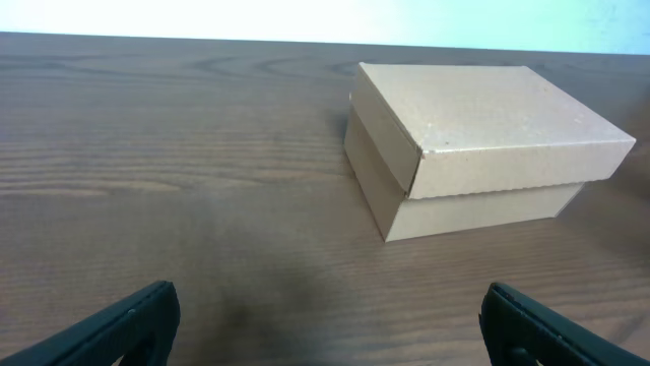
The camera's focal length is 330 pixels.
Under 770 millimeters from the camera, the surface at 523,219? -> yes
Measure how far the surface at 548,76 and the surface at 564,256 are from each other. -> around 449 millimeters
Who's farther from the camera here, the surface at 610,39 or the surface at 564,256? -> the surface at 610,39
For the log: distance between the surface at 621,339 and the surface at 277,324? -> around 260 millimeters
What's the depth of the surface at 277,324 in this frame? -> around 226 millimeters
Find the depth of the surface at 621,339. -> around 250 millimeters
